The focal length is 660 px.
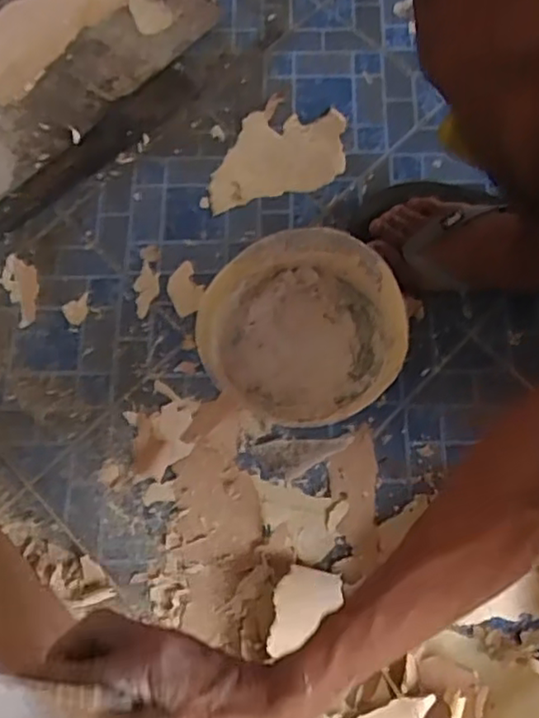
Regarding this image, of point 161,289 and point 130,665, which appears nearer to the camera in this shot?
point 130,665

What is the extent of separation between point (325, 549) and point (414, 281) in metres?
0.266

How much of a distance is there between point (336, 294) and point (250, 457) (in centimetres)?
18.5

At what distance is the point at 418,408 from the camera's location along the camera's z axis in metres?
0.640

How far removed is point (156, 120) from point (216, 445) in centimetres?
38.3

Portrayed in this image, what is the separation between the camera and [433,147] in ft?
2.364

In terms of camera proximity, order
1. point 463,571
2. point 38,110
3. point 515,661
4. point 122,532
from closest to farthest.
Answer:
1. point 463,571
2. point 515,661
3. point 122,532
4. point 38,110

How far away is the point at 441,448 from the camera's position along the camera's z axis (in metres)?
0.626

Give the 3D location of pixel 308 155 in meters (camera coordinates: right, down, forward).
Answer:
(0.044, -0.230, 0.728)

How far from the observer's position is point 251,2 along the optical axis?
2.689ft

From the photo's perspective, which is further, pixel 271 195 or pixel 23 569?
pixel 271 195

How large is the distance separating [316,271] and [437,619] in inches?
14.80

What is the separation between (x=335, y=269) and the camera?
25.92 inches

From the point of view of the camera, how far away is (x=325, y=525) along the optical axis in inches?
23.93

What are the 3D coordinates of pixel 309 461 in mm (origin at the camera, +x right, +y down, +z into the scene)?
(39, 96, 626)

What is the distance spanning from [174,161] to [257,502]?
0.385m

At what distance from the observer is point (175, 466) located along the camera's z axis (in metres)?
0.627

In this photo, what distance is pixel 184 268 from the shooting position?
2.262ft

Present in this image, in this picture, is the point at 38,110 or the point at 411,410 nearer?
the point at 411,410

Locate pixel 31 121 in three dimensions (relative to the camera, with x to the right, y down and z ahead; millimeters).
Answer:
(-269, -271, 751)

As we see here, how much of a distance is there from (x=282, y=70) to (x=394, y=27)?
151 mm

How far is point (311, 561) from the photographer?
598mm

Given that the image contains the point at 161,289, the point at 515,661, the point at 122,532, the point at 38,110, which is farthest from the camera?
the point at 38,110
